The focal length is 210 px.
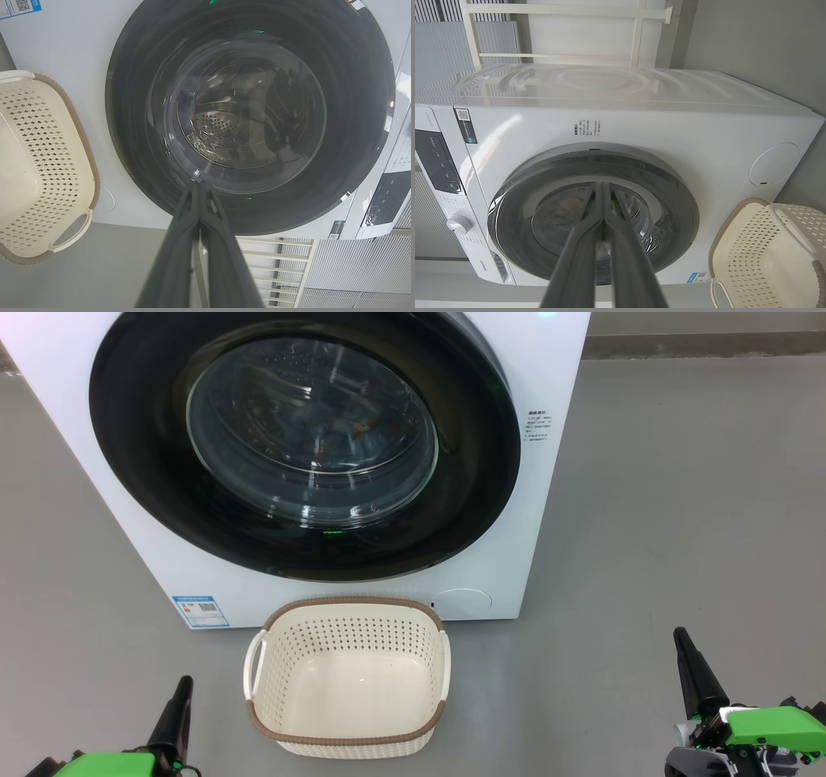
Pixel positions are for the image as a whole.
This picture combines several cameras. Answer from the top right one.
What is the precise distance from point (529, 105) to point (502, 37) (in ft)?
2.437

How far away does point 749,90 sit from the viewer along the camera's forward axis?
483mm

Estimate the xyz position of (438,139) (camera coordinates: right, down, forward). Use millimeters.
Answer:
(-321, -26, 332)

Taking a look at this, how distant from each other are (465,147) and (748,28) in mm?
763

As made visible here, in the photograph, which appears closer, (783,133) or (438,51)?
(783,133)

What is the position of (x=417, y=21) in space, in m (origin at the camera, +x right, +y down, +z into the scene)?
(-0.796, -0.526, 0.703)

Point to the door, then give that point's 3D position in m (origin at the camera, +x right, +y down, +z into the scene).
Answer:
(679, 214), at (0.110, 0.114, 0.414)

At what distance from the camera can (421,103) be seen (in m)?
0.302

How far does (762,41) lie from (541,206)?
2.210 ft

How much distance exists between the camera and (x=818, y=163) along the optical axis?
1.407ft

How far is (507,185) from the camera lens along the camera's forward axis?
0.352m

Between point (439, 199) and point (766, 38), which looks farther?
point (766, 38)

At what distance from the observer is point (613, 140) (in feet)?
1.189

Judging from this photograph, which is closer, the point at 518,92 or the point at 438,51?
the point at 518,92

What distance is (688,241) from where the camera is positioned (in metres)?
0.466

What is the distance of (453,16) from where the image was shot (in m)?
0.724

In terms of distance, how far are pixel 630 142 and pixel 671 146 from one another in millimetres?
74

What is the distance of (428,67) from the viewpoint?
78.9 centimetres
